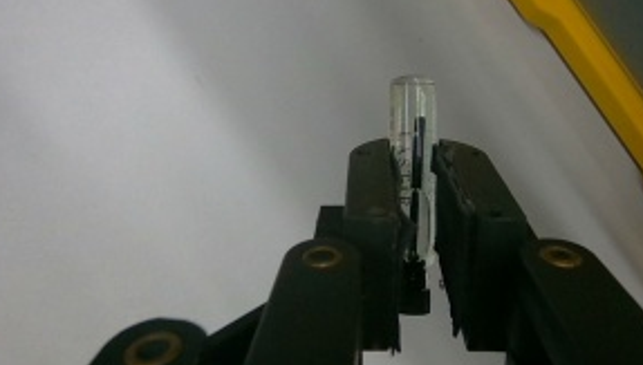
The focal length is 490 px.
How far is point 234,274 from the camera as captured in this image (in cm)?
21.1

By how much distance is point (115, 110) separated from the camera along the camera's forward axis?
21.6 cm

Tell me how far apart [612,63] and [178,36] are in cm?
18.5

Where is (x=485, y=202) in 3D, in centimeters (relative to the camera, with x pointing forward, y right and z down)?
(7.5, 2.6, 0.3)

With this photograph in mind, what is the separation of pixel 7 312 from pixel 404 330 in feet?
0.527

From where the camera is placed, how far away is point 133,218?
0.700 ft

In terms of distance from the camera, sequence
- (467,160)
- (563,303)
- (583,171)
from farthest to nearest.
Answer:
1. (583,171)
2. (467,160)
3. (563,303)

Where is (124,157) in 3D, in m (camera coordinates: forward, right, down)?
(0.215, -0.082, -0.011)

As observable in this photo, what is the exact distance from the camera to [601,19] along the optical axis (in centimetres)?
17.9

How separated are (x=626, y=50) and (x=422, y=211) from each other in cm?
14.7

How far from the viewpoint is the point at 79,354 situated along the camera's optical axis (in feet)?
0.692

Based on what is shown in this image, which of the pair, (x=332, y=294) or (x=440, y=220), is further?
(x=440, y=220)

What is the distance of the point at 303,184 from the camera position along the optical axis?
0.696 ft

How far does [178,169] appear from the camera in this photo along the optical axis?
0.702 ft

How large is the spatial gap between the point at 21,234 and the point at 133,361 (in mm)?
186

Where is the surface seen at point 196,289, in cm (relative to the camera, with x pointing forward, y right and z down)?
(21.1, -5.1, 4.4)

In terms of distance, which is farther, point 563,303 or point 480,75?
point 480,75

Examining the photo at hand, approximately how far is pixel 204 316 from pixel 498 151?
14.4cm

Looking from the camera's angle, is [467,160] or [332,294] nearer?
[332,294]

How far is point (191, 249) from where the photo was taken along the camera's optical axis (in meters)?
0.212

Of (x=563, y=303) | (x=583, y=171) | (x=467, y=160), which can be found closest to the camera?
(x=563, y=303)

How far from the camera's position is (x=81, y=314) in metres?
0.212

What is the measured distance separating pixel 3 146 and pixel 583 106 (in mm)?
253
